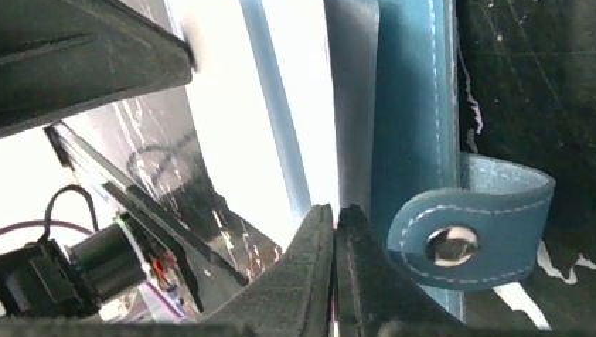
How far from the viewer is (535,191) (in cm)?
11.9

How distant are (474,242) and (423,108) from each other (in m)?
0.033

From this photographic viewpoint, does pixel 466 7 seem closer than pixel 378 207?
Yes

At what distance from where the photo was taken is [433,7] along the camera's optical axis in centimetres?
12.0

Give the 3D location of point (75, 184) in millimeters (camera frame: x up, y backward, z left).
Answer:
(-20, -845, 295)

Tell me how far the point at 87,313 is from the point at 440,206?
0.489 meters

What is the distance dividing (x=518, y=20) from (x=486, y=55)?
1.2 cm

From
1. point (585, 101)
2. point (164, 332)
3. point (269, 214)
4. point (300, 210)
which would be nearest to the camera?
point (164, 332)

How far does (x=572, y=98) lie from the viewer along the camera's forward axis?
0.355 ft

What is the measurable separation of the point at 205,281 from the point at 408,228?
0.381 m

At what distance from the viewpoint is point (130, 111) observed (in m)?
0.405

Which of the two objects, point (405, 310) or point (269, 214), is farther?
point (269, 214)

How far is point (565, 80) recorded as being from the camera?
4.22 inches

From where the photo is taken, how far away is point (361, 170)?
0.164 meters

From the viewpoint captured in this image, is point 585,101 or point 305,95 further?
point 305,95

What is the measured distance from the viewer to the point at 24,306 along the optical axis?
503mm

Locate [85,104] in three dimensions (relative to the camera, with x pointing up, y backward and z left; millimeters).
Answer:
(22, -212, 71)

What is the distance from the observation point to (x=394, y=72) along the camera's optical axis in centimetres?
13.9

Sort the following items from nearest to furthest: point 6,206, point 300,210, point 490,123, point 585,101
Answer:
point 585,101, point 490,123, point 300,210, point 6,206

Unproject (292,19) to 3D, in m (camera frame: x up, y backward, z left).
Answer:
(0.039, -0.158, 0.001)

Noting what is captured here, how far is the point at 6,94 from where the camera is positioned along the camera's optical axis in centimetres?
20.4

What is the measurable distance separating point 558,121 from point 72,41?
15.4 centimetres

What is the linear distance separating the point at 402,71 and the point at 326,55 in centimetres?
2.1
